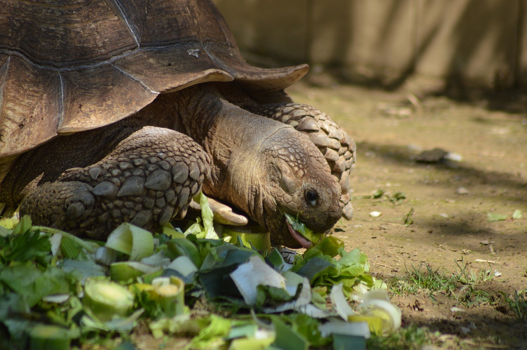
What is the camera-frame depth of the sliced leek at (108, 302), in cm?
574.1
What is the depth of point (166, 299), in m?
5.747
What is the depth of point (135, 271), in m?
5.784
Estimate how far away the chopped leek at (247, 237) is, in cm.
595.8
